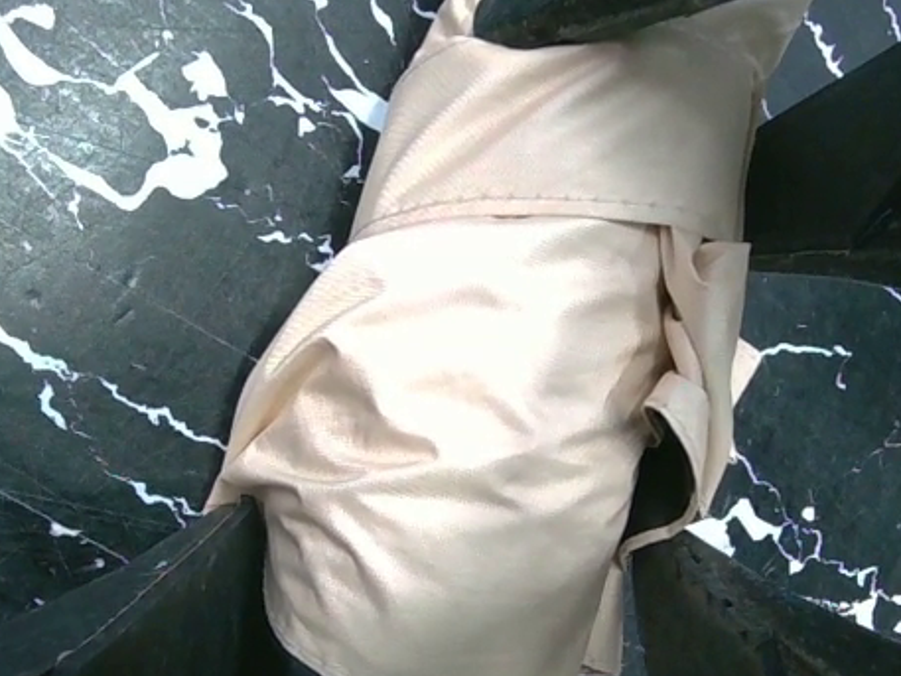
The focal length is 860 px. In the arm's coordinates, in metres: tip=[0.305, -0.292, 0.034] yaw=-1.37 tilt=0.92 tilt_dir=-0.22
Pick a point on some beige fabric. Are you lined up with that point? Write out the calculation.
Beige fabric: pixel (517, 316)
Going straight down, the gripper lands at: (438, 523)
Error right in the picture ≈ -0.008 m, after correcting for the viewing angle (in raw pixels, the point is right of the landing spot)
Error up in the picture ≈ 0.033 m
Picture right, in the arm's axes = (cos(yaw), sin(yaw)) = (cos(-1.37), sin(-1.37)) = (0.199, -0.980)
Picture up, in the arm's axes = (-sin(yaw), cos(yaw)) = (0.980, 0.199)
Move = error right × picture right + error up × picture up = -0.008 × (0.199, -0.980) + 0.033 × (0.980, 0.199) = (0.031, 0.014) m
Goal = tip + move = (0.305, -0.292) + (0.031, 0.014) = (0.336, -0.278) m
Length of the move = √(0.031² + 0.014²) = 0.034 m
Lined up (within 0.02 m)? 0.034 ≥ 0.02, so no
